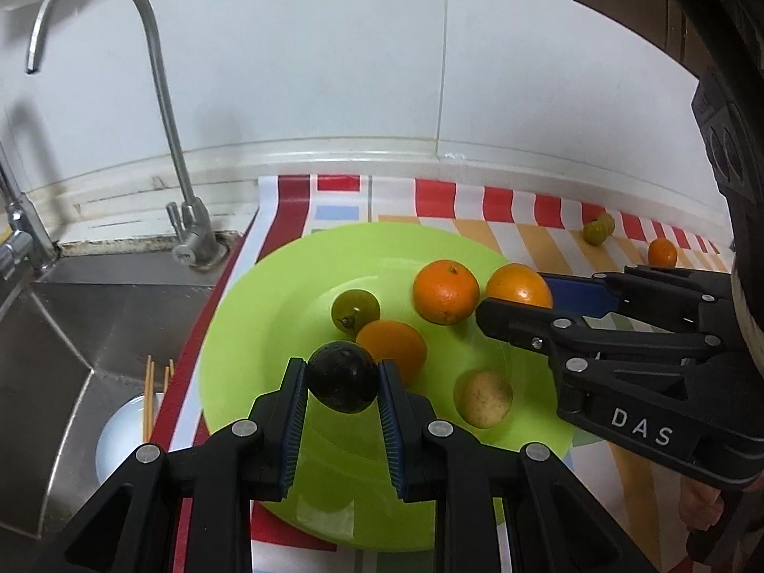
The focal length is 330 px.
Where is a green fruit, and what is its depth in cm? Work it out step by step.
Position in the image: (355, 309)
Endpoints: (335, 324), (373, 296)
Span in the image = sqrt((373 - 335)^2 + (324 - 296)^2) = 47 px
True span ≈ 2.8 cm
Depth = focal length * true span / span in the image = 330 * 2.8 / 47 = 19.7 cm
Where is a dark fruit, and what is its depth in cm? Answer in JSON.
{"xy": [340, 373], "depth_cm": 10.8}
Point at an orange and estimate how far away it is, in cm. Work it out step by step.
Position in the image: (446, 292)
Endpoints: (445, 260), (445, 325)
Span in the image = 325 - 260 = 65 px
True span ≈ 3.9 cm
Depth = focal length * true span / span in the image = 330 * 3.9 / 65 = 19.8 cm
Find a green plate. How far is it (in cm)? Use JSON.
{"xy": [273, 316], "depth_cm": 20.0}
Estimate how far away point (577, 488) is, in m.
0.047
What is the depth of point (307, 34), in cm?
22.6
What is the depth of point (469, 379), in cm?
15.1
